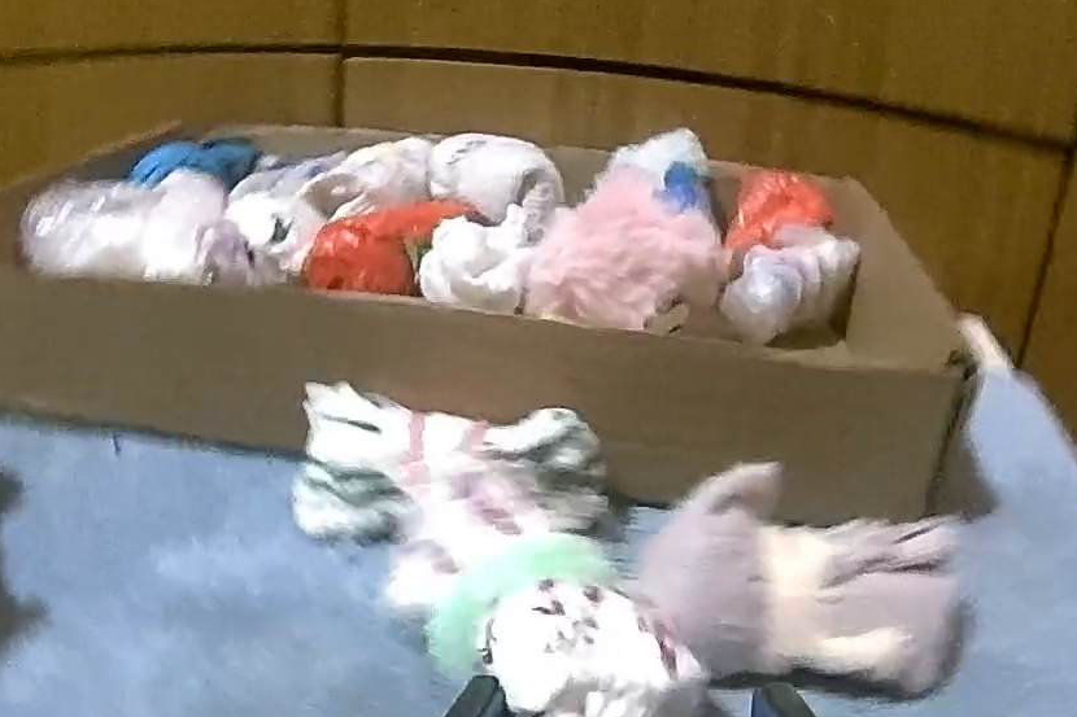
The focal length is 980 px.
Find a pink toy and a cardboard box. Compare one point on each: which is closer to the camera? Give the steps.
Pink toy: at (627, 258), depth: about 28.0 cm
Cardboard box: at (858, 416), depth: about 22.1 cm
Compare the depths: 22.1 < 28.0
Closer: cardboard box
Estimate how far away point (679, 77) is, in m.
0.40
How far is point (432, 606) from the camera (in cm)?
18.0
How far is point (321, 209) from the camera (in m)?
0.35
